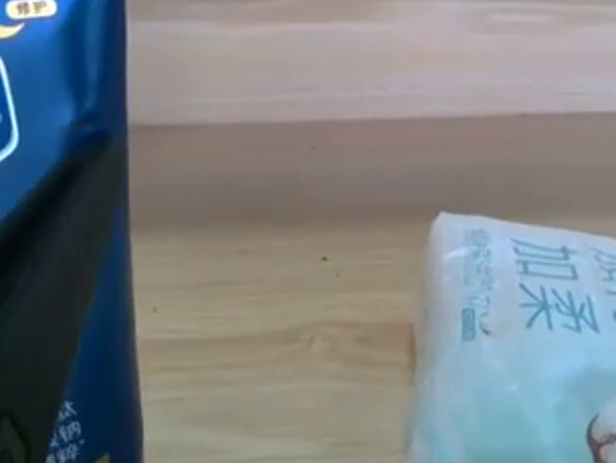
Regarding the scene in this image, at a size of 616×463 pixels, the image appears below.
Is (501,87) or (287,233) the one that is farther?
(501,87)

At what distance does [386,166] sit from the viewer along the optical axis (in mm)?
397

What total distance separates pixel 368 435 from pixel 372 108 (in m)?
0.248

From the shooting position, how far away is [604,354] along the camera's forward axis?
189 mm

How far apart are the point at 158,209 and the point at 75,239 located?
0.267m

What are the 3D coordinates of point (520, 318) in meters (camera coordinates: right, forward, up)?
(0.066, 0.204, -0.027)

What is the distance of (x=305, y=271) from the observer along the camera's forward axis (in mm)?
324

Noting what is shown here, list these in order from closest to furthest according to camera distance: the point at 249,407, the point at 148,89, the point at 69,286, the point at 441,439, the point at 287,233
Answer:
1. the point at 69,286
2. the point at 441,439
3. the point at 249,407
4. the point at 287,233
5. the point at 148,89

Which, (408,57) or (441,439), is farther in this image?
(408,57)

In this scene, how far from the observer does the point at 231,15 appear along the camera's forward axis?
0.402m

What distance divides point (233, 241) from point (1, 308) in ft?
0.838

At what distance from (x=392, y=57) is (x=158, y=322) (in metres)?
0.231

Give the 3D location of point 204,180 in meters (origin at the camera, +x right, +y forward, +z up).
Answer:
(-0.059, 0.383, 0.029)

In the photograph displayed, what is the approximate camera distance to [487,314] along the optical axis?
0.207m

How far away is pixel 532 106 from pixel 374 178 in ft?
0.465

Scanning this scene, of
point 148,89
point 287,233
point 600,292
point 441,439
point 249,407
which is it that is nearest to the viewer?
point 441,439

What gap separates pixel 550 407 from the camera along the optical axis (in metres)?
0.174

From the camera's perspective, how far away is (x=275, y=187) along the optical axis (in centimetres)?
37.8

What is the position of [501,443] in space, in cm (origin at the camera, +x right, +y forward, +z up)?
(4.9, 16.9, -5.4)

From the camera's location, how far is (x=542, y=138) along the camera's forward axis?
42.3cm

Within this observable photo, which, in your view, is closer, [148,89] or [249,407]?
[249,407]

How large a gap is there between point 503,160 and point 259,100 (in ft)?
0.536

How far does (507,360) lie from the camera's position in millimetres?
188
